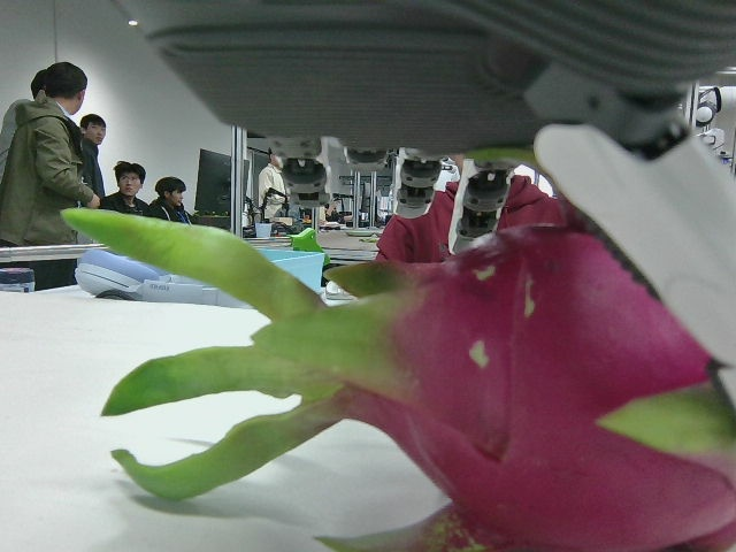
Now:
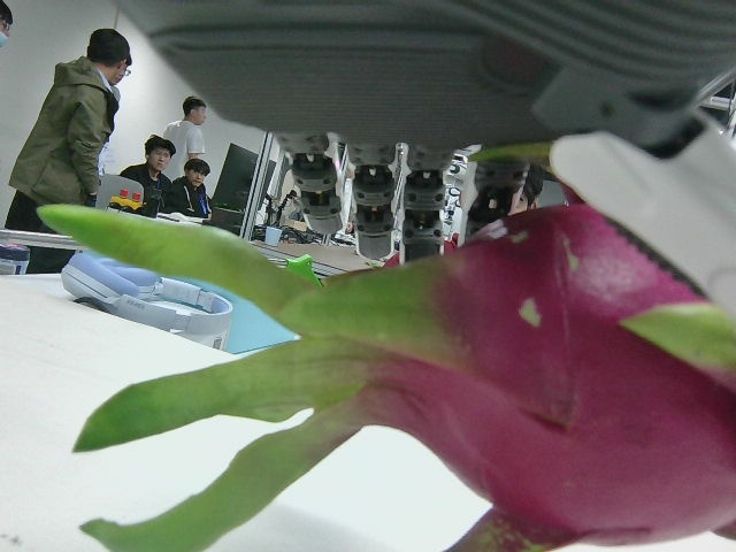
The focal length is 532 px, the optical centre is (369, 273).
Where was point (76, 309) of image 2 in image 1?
[103, 302]
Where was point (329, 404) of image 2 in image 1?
moved
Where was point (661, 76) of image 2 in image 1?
on the gripper
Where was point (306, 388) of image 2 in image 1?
moved
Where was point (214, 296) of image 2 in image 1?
hidden
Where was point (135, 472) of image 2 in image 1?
[222, 405]
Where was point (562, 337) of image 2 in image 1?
moved
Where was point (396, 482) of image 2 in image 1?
hidden
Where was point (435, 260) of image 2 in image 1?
moved
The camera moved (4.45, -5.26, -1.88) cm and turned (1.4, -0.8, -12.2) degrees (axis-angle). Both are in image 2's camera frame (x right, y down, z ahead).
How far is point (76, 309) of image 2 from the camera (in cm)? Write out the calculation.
In image 1: (103, 302)
Lens distortion: small
With the camera's turn undone = (103, 302) rotated by (-1.4, 0.8, 12.2) degrees = (111, 259)
Shift in y = 259 - 309 = -50 px
Pixels from centre = 259 - 273 = -14 px
Depth = (focal length × move down - pixels from centre × move ahead) / shift = (532 × (-5.26) - (-14) × (-1.88)) / (-50) = (-2798.32 - 26.32) / (-50) = -2824.64 / (-50) = 56.5 cm
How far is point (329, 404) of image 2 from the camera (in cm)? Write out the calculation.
In image 1: it moved, so can't triangulate
Depth by eye ≈ 12.5 cm
